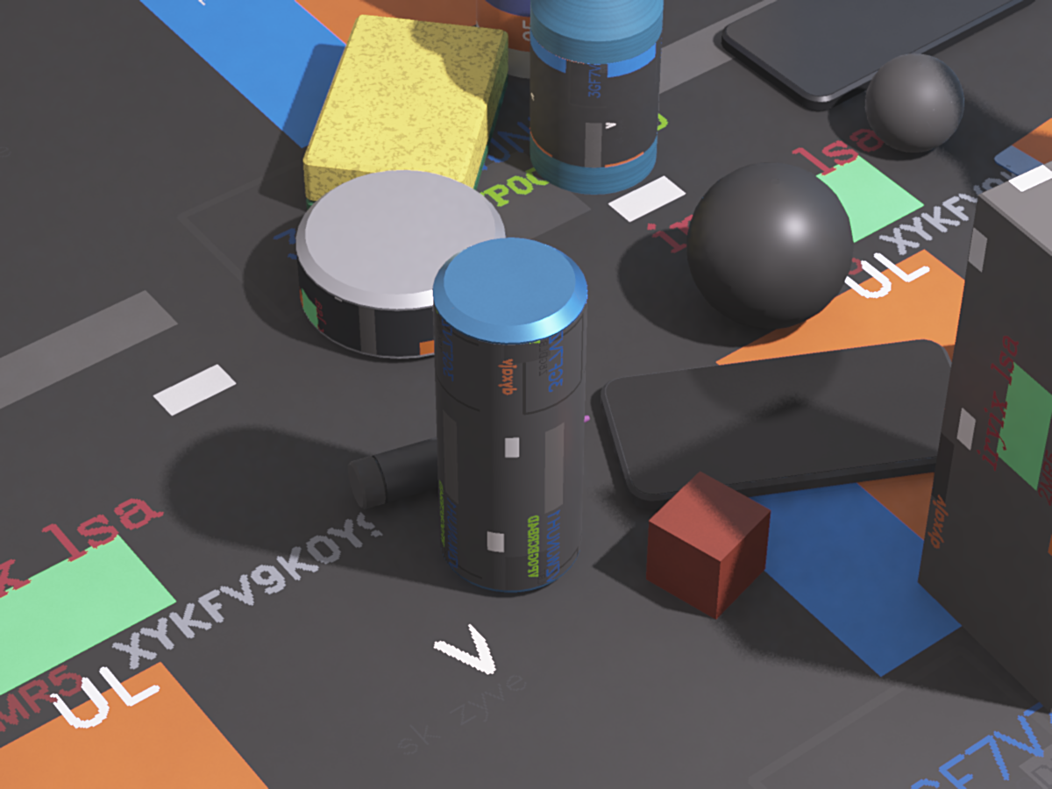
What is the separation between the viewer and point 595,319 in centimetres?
109.1

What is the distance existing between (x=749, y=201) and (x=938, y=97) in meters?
0.14

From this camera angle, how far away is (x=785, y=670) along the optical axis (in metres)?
0.96

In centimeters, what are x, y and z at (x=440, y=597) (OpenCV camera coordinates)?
(-3.2, 7.5, 98.3)

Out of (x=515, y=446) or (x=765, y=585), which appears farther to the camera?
(x=765, y=585)

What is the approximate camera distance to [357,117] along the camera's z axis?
1.14m

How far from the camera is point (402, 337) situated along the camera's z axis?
41.75 inches

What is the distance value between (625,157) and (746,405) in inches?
5.83

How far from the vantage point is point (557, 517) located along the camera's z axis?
96.0 centimetres

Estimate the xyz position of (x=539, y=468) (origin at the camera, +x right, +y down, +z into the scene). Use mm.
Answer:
(5, 26, 937)

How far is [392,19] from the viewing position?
1.19 metres

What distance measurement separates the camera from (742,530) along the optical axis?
0.96m

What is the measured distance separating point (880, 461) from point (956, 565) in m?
0.07

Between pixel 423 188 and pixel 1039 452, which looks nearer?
pixel 1039 452

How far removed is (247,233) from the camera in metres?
1.13

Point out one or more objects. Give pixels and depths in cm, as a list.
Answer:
- ball [770, 245]: 104.0 cm
- sponge [408, 103]: 114.6 cm

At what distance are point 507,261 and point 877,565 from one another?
19.3cm

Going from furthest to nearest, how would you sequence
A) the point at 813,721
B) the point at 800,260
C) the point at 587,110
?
the point at 587,110 → the point at 800,260 → the point at 813,721
